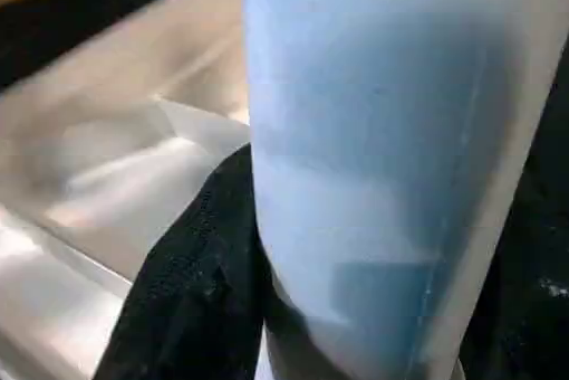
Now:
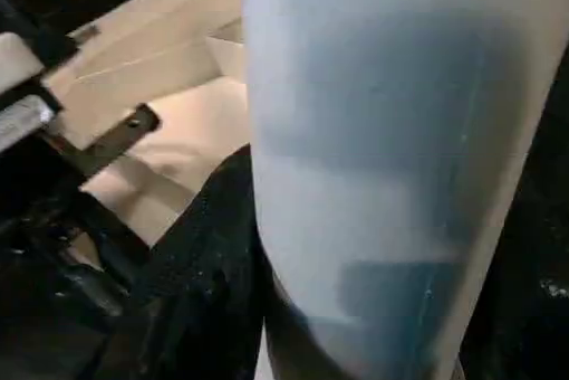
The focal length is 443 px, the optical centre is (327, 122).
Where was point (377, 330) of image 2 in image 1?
moved
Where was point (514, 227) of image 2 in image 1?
on the gripper
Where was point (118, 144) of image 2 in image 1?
moved
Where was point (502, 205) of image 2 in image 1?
on the gripper
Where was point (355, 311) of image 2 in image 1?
moved
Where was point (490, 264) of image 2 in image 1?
on the gripper
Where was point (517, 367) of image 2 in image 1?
on the gripper
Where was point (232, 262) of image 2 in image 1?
on the gripper
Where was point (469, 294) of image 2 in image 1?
on the gripper
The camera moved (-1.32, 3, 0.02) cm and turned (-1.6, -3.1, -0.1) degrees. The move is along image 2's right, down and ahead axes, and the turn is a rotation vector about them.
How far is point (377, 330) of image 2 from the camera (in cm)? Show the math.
In image 1: it moved, so can't triangulate
Depth ≈ 6.6 cm
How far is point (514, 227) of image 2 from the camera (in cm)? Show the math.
In image 1: it moves with the camera, so can't triangulate
Depth ≈ 7.0 cm
